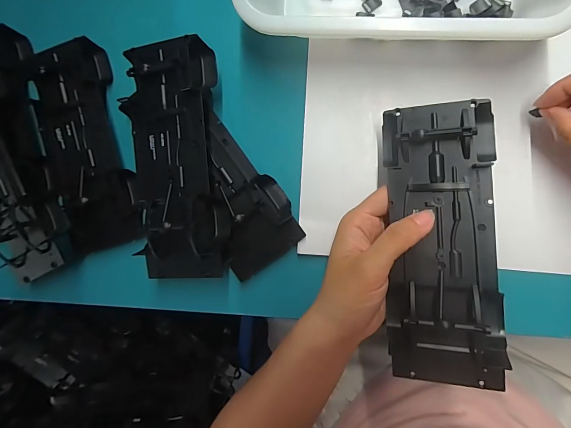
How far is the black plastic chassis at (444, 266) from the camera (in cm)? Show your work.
Endpoints: (431, 104), (451, 385)
Real size ≈ 19.4 cm
Size in pixels = √((451 - 431)² + (385 - 104)²) = 282 px
Focal length ≈ 330 px
Distance = focal length × real size / size in pixels = 330 × 19.4 / 282 = 22.7 cm
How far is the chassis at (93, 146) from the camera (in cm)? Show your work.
Endpoints: (61, 43), (106, 250)
Real size ≈ 19.9 cm
Size in pixels = √((106 - 61)² + (250 - 43)²) = 212 px
Distance = focal length × real size / size in pixels = 330 × 19.9 / 212 = 31.0 cm
